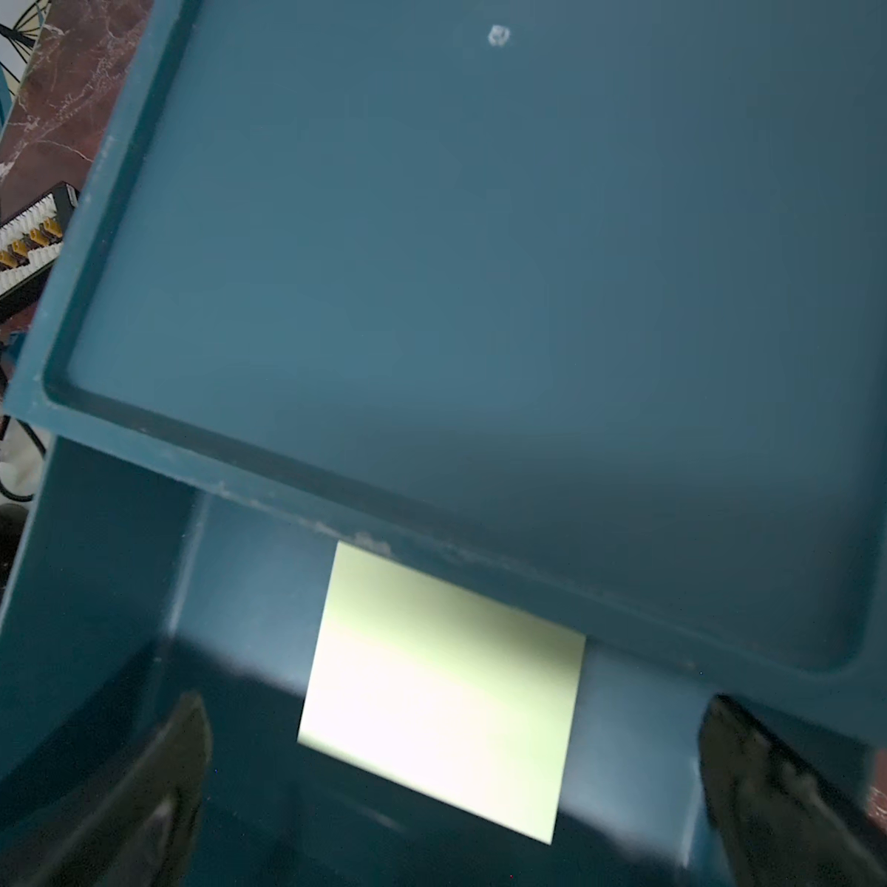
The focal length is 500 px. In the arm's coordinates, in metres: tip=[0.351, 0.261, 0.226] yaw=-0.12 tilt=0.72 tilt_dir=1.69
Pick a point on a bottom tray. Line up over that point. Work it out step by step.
Bottom tray: at (169, 589)
Spot straight below the gripper: (488, 670)
Gap right in the image ≈ -0.113 m
Gap up in the image ≈ 0.019 m
Image right, in the arm's axes = (cos(yaw), sin(yaw)) = (cos(-0.12), sin(-0.12)) = (0.993, -0.120)
Image up, in the arm's axes = (-sin(yaw), cos(yaw)) = (0.120, 0.993)
Move = gap right × image right + gap up × image up = -0.113 × (0.993, -0.120) + 0.019 × (0.120, 0.993) = (-0.110, 0.032) m
Goal = tip + move = (0.351, 0.261) + (-0.110, 0.032) = (0.241, 0.293) m
Length of the move = √((-0.110)² + 0.032²) = 0.115 m
Already lined up (within 0.02 m)? 0.115 ≥ 0.02, so no
